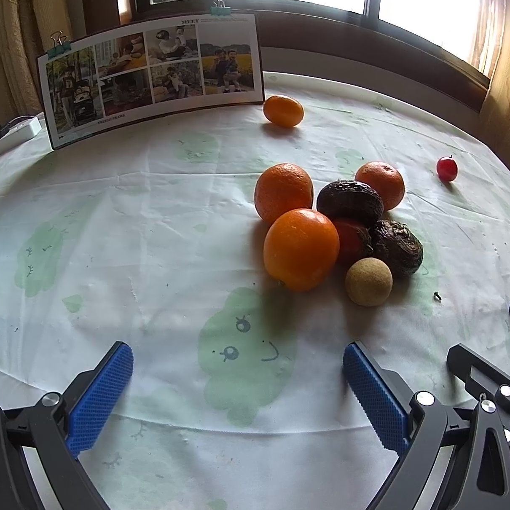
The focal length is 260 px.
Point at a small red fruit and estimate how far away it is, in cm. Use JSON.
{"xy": [446, 167], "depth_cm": 20.4}
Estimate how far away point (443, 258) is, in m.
0.148
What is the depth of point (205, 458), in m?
0.087
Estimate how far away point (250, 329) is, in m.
0.121
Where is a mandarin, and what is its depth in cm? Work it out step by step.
Pixel: (301, 249)
Endpoints: (270, 226), (331, 268)
Apparent span = √((331 − 270)² + (268 − 226)²) = 74 px
Actual span ≈ 3.5 cm
Distance from the camera = focal length × actual span ÷ apparent span = 260 × 3.5 ÷ 74 = 12.3 cm
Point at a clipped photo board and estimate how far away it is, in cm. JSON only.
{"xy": [134, 72], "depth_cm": 23.1}
